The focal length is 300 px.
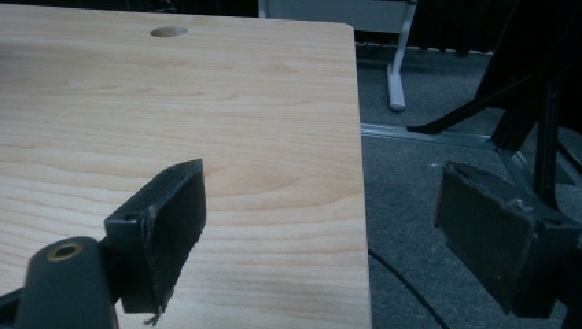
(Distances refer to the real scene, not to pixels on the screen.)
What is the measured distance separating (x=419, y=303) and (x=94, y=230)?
2.660 feet

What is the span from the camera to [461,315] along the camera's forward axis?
73.4cm

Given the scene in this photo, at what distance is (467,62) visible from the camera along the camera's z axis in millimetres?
1940

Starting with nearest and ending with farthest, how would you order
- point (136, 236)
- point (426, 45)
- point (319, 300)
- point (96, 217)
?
point (136, 236) < point (319, 300) < point (96, 217) < point (426, 45)

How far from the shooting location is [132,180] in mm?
187

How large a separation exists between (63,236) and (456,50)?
237.5 centimetres

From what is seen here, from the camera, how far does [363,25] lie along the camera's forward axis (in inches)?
63.37

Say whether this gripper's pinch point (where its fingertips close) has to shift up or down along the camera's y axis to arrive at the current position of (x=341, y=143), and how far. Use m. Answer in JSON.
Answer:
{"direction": "up", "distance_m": 0.022}

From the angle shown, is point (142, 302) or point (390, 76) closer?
point (142, 302)

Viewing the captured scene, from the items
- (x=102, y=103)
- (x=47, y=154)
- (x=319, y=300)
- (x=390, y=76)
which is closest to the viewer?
(x=319, y=300)

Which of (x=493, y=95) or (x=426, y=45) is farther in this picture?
(x=426, y=45)

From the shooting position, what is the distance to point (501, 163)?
116.9 cm

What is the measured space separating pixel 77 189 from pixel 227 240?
0.103 m

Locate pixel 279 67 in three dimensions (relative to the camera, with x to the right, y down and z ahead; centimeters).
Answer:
(-1.2, -10.4, 32.1)

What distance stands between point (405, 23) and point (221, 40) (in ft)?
4.700

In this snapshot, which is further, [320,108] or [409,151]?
[409,151]

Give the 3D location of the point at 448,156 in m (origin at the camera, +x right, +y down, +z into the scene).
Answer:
(0.636, -0.029, 1.198)

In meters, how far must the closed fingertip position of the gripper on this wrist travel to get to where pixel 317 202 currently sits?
0.066

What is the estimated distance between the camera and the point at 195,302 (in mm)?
130

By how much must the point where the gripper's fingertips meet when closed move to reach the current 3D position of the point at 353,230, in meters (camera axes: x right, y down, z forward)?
(0.025, 0.029, 0.048)

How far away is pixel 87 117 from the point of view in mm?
242

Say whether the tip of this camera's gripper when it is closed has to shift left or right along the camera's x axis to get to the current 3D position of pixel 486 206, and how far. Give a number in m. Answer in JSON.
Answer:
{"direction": "right", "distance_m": 0.040}

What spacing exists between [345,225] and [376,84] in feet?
5.388

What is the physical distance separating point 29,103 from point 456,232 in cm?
33.0

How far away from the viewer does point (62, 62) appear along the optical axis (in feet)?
1.064

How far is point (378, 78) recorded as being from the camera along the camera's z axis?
1718 mm

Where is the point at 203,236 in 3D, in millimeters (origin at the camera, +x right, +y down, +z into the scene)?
(-45, 38, 157)
